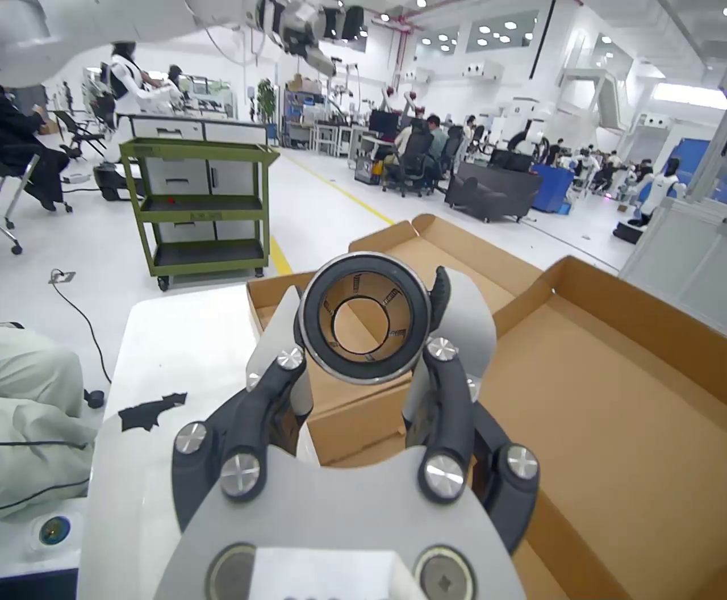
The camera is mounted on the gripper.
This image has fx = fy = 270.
<question>Please report the distance between the lens and the sleeve at 363,371.
Options: 48.8 cm | 105.2 cm | 22.6 cm | 10.5 cm</question>
<answer>10.5 cm</answer>
<question>How far is pixel 197,42 from me, looking through this camera?
Options: 451.2 cm | 938.2 cm</question>
<answer>451.2 cm</answer>
<question>Pixel 554,428 and the sleeve at 363,371: distance?
Options: 31.0 cm | 4.2 cm | 8.2 cm | 16.0 cm</question>
<answer>31.0 cm</answer>
<question>I'd like the distance from the camera to pixel 378,180.
Options: 408.1 cm | 852.9 cm | 195.2 cm | 93.4 cm</question>
<answer>408.1 cm</answer>
<question>Compare the depth of pixel 156,64 and pixel 448,282. Which is farther?
Options: pixel 448,282 | pixel 156,64</question>
<answer>pixel 156,64</answer>
